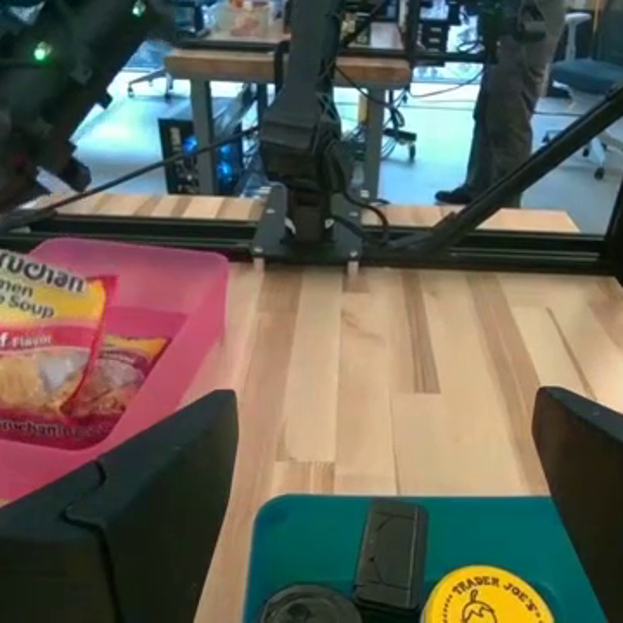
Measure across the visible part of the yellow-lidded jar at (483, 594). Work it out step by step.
Actual span ≈ 4.1 cm
Edge pixels: (431, 594), (539, 594)
Span in pixels = 539 − 431 = 108 px
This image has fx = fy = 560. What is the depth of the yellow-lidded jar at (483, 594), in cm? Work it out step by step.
Distance = focal length × actual span / span in pixels = 560 × 4.1 / 108 = 21.3 cm
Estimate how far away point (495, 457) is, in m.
0.42
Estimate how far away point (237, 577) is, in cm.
33.4
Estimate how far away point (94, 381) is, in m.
0.39
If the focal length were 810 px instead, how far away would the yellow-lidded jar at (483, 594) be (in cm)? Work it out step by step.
Distance = focal length × actual span / span in pixels = 810 × 4.1 / 108 = 30.7 cm
